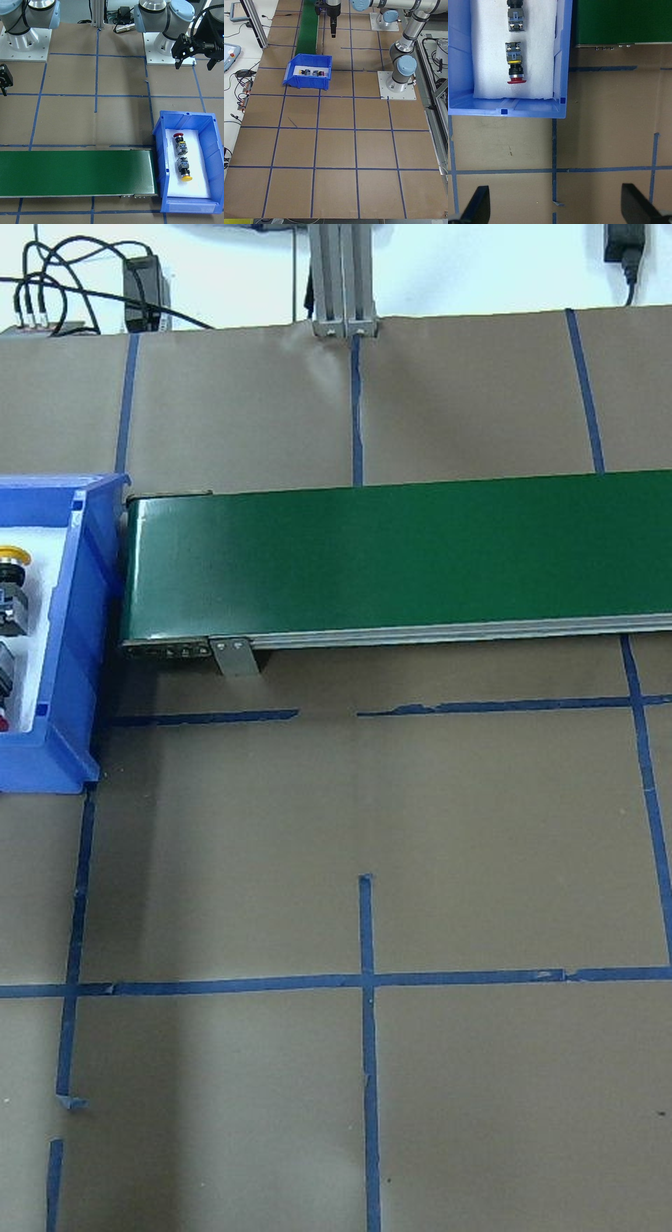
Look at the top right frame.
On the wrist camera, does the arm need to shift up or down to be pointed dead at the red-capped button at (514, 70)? Up.
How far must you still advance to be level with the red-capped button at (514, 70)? 0.272 metres.
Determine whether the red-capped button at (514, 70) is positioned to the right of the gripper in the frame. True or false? False.
